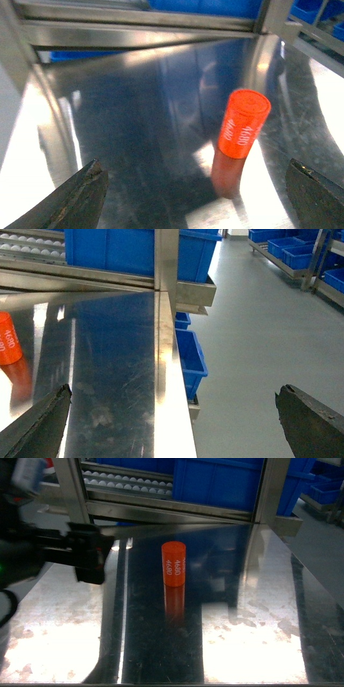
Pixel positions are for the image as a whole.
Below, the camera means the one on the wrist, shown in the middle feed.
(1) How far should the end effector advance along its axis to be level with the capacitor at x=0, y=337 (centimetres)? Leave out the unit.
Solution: 28.2
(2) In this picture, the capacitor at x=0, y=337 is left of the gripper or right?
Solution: left
